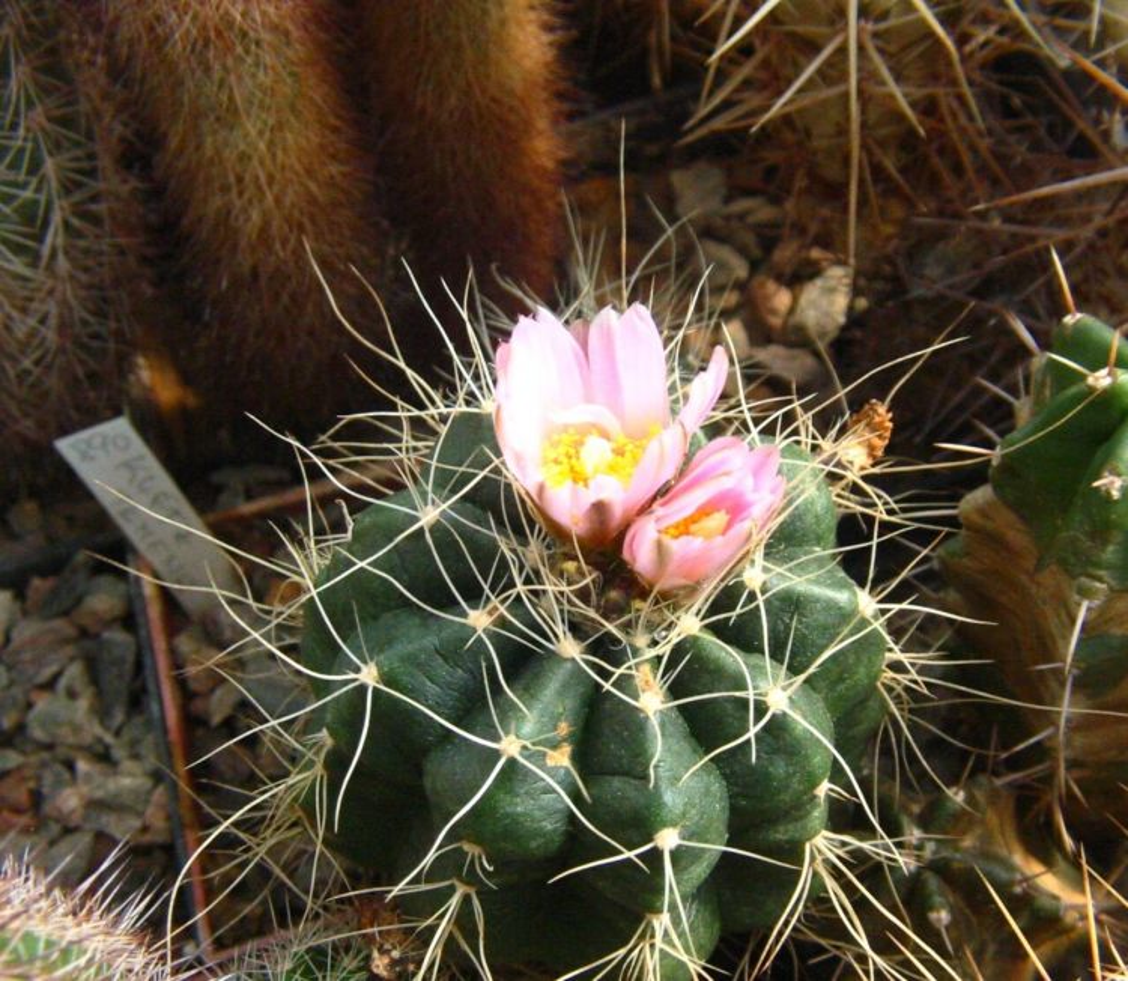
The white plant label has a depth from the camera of 42.5cm.
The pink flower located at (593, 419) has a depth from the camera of 30.7cm.
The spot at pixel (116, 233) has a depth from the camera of 42.0cm.
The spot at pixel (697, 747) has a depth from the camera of 30.5cm.
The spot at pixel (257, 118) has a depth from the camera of 39.2cm.
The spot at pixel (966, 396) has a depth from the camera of 43.5cm.
